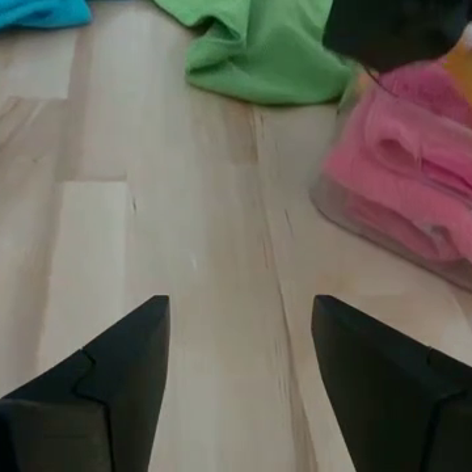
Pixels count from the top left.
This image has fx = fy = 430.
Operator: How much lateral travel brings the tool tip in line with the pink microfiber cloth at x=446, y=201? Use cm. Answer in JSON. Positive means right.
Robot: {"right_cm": 12.9}
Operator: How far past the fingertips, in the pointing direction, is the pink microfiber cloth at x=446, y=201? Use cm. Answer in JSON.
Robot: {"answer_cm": 14.3}
